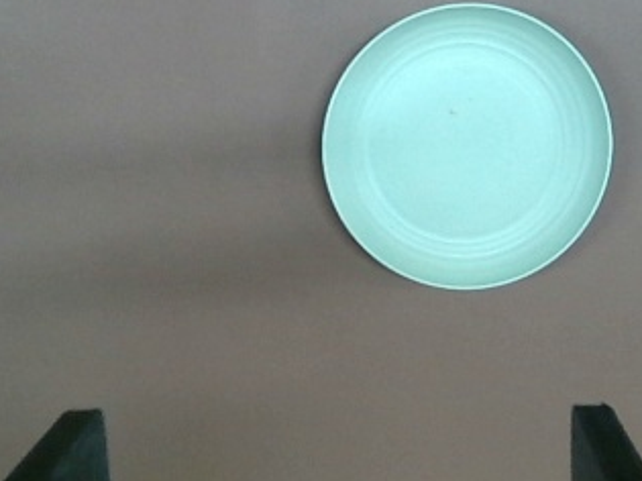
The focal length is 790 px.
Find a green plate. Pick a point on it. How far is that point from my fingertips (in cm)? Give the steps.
Where the fingertips would meet: at (340, 420), depth ≈ 16.4 cm
Green plate: at (465, 125), depth ≈ 62.3 cm
Ahead = object depth - fingertip depth = 62.3 - 16.4 = 45.9 cm
Right of the fingertips ≈ 6.9 cm
Down from the fingertips ≈ -6.6 cm
Distance = √(ahead² + right² + down²) = √(45.9² + 6.9² + (-6.6)²) = 46.9 cm
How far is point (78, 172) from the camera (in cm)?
63.4
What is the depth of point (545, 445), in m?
0.666
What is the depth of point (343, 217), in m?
0.617
